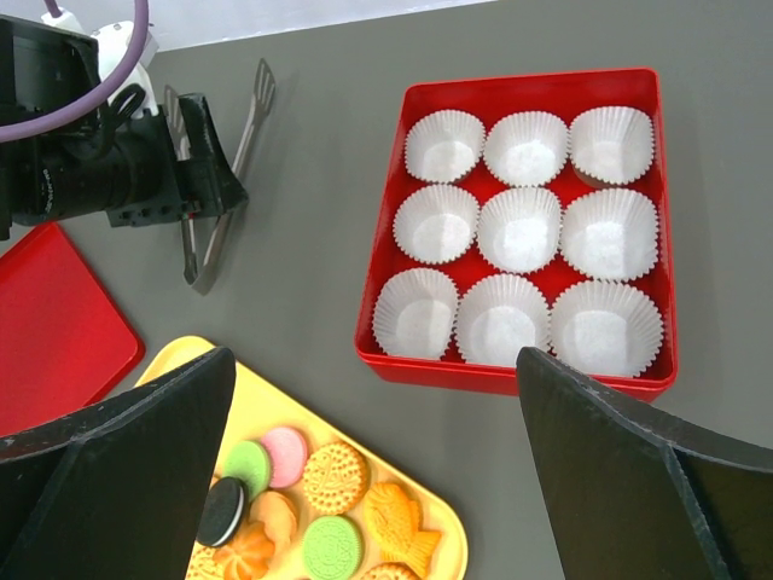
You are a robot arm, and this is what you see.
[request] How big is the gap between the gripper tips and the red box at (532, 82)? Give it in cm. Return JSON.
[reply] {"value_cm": 33.9}
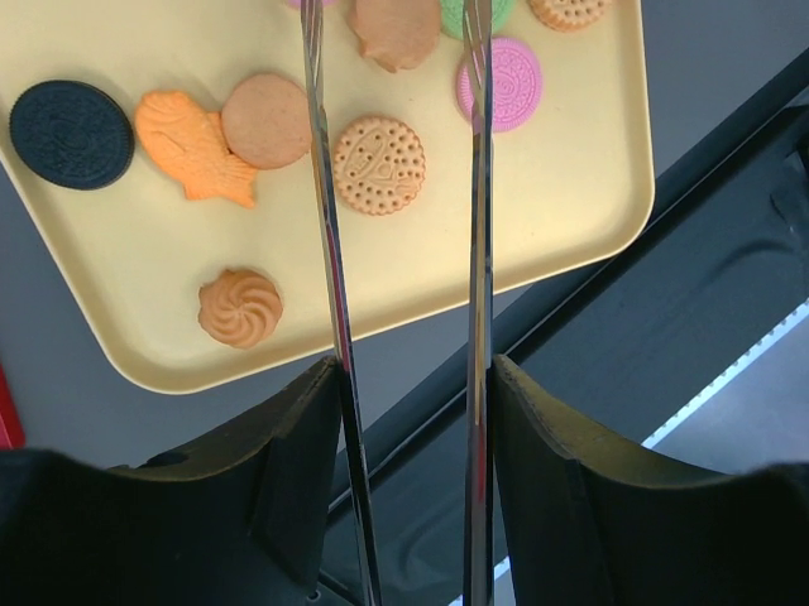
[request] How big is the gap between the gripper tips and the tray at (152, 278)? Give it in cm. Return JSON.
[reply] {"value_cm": 16.9}
